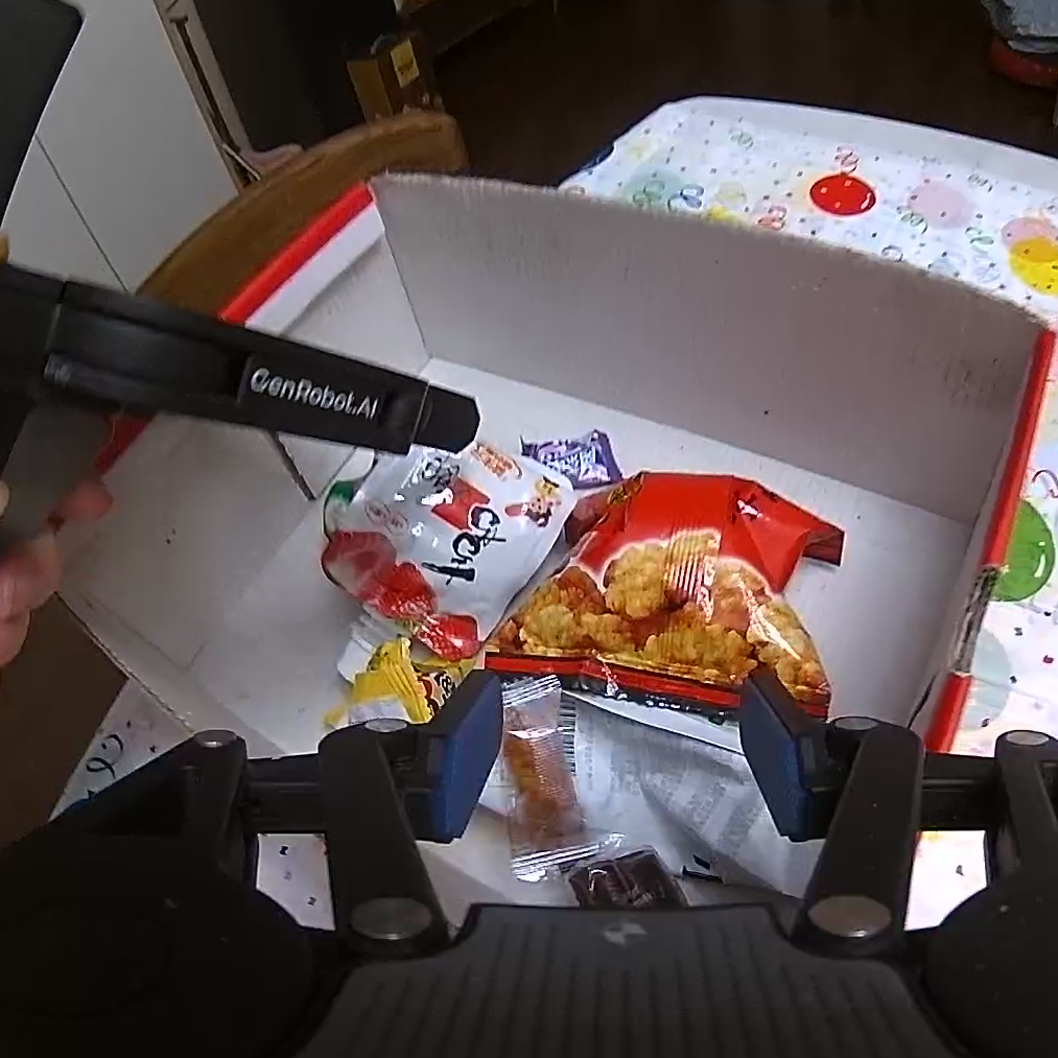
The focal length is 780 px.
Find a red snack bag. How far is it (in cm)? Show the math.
Location: (667, 604)
Edges: (655, 703), (674, 474)
Size in pixels = sqrt((674 - 655)^2 + (703 - 474)^2) = 230 px
Real size ≈ 7.1 cm
Distance from the camera = focal length * real size / size in pixels = 780 * 7.1 / 230 = 24.1 cm
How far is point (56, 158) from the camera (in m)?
1.24
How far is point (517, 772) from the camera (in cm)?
21.6
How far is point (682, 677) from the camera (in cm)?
22.1
